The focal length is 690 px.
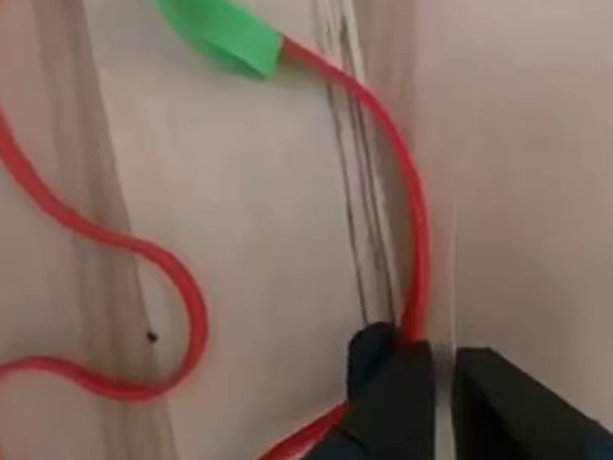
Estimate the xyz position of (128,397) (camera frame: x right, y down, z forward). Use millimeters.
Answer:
(-25, 23, 100)

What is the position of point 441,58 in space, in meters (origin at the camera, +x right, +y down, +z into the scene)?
(0.016, -0.021, 0.083)

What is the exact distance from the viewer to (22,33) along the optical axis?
96 millimetres

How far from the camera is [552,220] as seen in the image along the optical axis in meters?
0.08

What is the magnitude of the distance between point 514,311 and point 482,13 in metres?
0.04

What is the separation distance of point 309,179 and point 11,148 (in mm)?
41

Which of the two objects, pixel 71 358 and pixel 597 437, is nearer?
pixel 597 437

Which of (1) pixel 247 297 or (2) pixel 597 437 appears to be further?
(1) pixel 247 297

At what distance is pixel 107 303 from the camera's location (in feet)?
0.33

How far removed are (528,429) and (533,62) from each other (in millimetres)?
42

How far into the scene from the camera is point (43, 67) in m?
0.10

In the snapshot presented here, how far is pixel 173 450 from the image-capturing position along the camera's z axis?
0.333ft

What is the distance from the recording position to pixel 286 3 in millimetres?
86

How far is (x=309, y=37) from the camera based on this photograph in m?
0.09

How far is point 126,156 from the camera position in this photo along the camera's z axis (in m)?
0.10

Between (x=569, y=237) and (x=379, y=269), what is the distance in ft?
0.08
